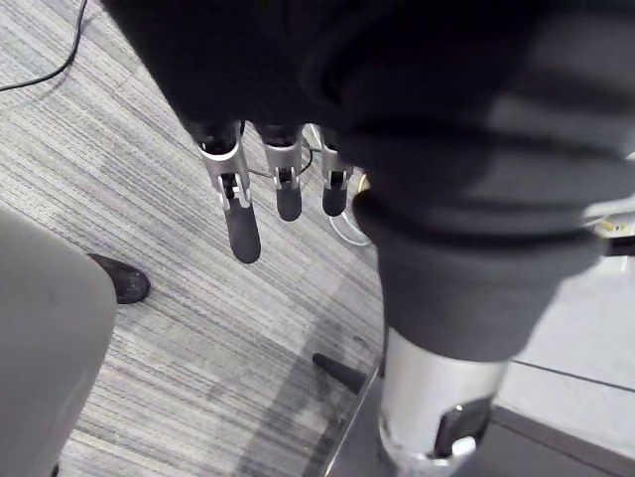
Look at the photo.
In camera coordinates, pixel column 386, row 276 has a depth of 61 millimeters.
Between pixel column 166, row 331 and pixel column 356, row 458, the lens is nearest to pixel column 356, row 458.
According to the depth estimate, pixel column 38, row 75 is 480 millimeters from the camera.
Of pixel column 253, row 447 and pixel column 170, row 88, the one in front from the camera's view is pixel column 170, row 88.
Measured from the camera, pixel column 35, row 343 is 117 millimeters away.
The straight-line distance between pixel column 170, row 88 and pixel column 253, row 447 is 675 millimeters.
